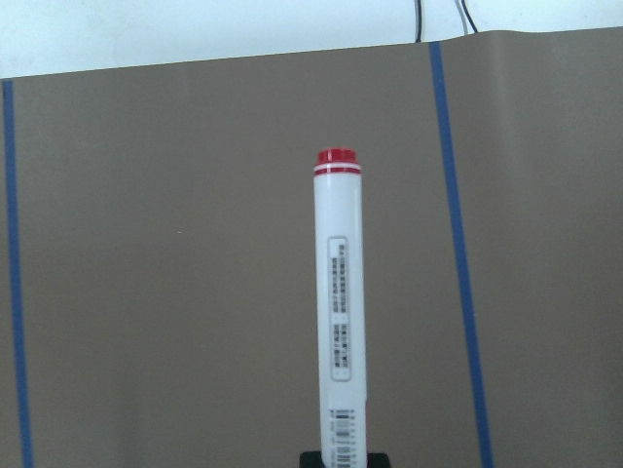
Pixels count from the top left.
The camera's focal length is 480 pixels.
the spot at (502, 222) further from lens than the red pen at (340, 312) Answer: Yep.
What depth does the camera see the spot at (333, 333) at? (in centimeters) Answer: Approx. 13.5 cm.
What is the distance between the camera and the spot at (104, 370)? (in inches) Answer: Approx. 16.5 in.
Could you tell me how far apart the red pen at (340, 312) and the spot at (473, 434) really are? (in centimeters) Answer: Approx. 33.2 cm.
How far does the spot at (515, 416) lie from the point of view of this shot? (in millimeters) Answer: Approx. 411 mm.
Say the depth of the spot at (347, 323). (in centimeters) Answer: Approx. 13.5 cm.
